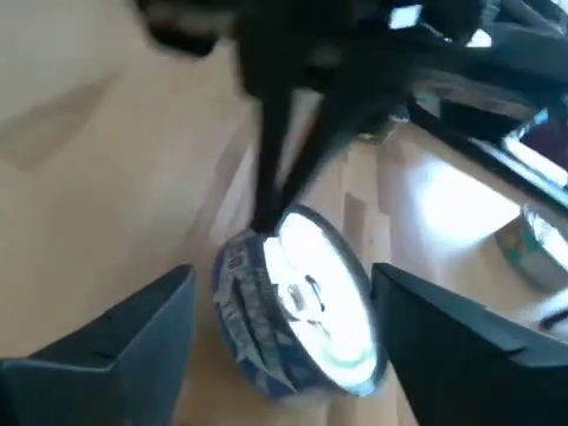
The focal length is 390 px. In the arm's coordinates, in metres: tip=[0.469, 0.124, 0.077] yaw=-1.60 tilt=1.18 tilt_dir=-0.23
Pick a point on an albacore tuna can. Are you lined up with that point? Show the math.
Albacore tuna can: at (290, 278)
Going straight down, the gripper lands at: (192, 382)
Offset right in the picture ≈ 0.017 m
Offset up in the picture ≈ 0.023 m
Picture right, in the arm's axes = (cos(yaw), sin(yaw)) = (cos(-1.60), sin(-1.60)) = (-0.029, -1.000)
Picture up, in the arm's axes = (-sin(yaw), cos(yaw)) = (1.000, -0.029)
Move = offset right × picture right + offset up × picture up = 0.017 × (-0.029, -1.000) + 0.023 × (1.000, -0.029) = (0.023, -0.018) m
Target = tip + move = (0.469, 0.124) + (0.023, -0.018) = (0.492, 0.106) m
Distance to move = √(0.023² + (-0.018)²) = 0.029 m
Lined up (within 0.02 m)? 0.029 ≥ 0.02, so no
